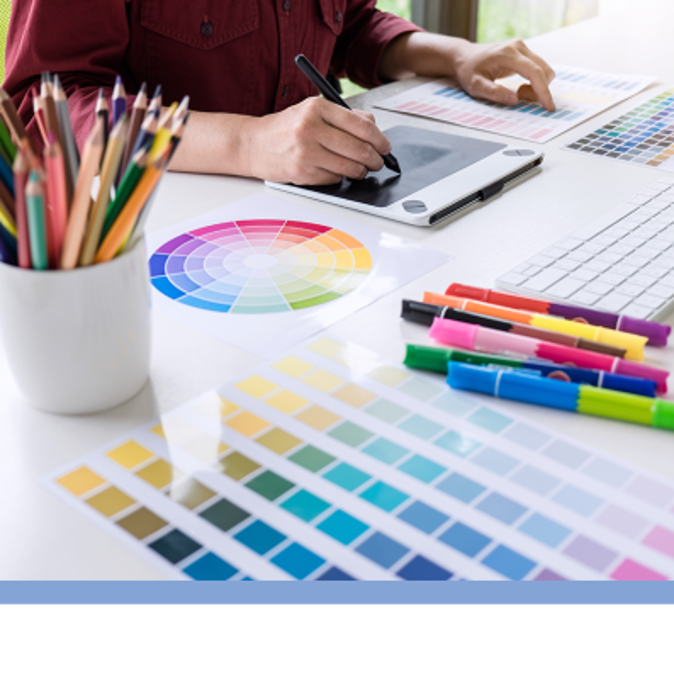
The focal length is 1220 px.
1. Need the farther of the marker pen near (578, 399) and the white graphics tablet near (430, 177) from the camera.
The white graphics tablet
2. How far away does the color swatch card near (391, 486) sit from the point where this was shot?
Approximately 525mm
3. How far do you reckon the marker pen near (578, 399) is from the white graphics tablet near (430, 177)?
Approximately 299mm
